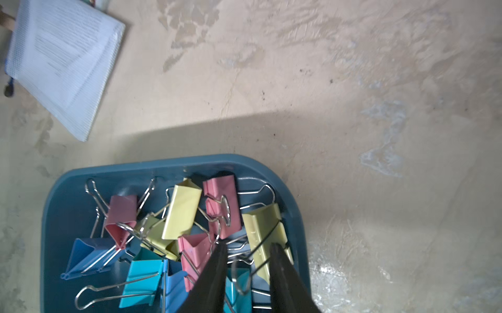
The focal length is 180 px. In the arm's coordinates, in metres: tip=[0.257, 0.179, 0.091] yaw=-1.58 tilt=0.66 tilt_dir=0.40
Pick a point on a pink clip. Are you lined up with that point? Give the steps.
Pink clip: pixel (121, 212)
Going straight down, the gripper lands at: (269, 228)
Error right in the image ≈ -0.160 m
Error up in the image ≈ 0.005 m
Image right, in the arm's axes = (cos(yaw), sin(yaw)) = (cos(-1.58), sin(-1.58)) = (-0.009, -1.000)
Image up, in the arm's axes = (-sin(yaw), cos(yaw)) = (1.000, -0.009)
Move = error right · image right + error up · image up = -0.160 · (-0.009, -1.000) + 0.005 · (1.000, -0.009) = (0.006, 0.160) m
Target = tip + move = (0.257, 0.179) + (0.006, 0.160) = (0.263, 0.339) m
Distance to move = √(0.006² + 0.160²) = 0.160 m
Lined up (within 0.02 m)? 0.160 ≥ 0.02, so no
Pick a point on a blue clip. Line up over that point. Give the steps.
Blue clip: pixel (175, 294)
Going straight down, the gripper lands at: (269, 228)
Error right in the image ≈ -0.094 m
Error up in the image ≈ -0.066 m
Image right, in the arm's axes = (cos(yaw), sin(yaw)) = (cos(-1.58), sin(-1.58)) = (-0.009, -1.000)
Image up, in the arm's axes = (-sin(yaw), cos(yaw)) = (1.000, -0.009)
Move = error right · image right + error up · image up = -0.094 · (-0.009, -1.000) + (-0.066) · (1.000, -0.009) = (-0.065, 0.095) m
Target = tip + move = (0.257, 0.179) + (-0.065, 0.095) = (0.192, 0.274) m
Distance to move = √((-0.065)² + 0.095²) = 0.115 m
Lined up before the move (within 0.02 m)? 0.115 ≥ 0.02, so no
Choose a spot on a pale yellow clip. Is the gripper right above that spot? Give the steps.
Pale yellow clip: pixel (187, 192)
Going straight down, the gripper lands at: (269, 228)
Error right in the image ≈ -0.079 m
Error up in the image ≈ 0.026 m
Image right, in the arm's axes = (cos(yaw), sin(yaw)) = (cos(-1.58), sin(-1.58)) = (-0.009, -1.000)
Image up, in the arm's axes = (-sin(yaw), cos(yaw)) = (1.000, -0.009)
Move = error right · image right + error up · image up = -0.079 · (-0.009, -1.000) + 0.026 · (1.000, -0.009) = (0.027, 0.079) m
Target = tip + move = (0.257, 0.179) + (0.027, 0.079) = (0.284, 0.258) m
Distance to move = √(0.027² + 0.079²) = 0.083 m
Lined up (within 0.02 m)? 0.083 ≥ 0.02, so no
